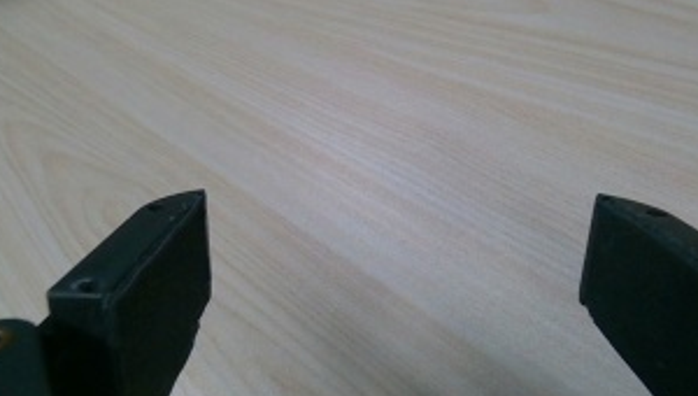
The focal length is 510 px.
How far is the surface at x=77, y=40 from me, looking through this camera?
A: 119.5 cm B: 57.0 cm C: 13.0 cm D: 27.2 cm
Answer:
D
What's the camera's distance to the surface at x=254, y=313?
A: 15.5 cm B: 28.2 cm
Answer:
A
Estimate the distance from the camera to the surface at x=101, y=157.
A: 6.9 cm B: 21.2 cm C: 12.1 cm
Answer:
B
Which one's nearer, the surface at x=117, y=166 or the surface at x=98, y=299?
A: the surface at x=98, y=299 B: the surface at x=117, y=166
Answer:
A
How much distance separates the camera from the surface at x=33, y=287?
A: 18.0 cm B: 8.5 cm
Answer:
A
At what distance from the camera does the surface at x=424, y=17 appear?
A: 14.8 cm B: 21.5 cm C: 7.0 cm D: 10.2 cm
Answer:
B
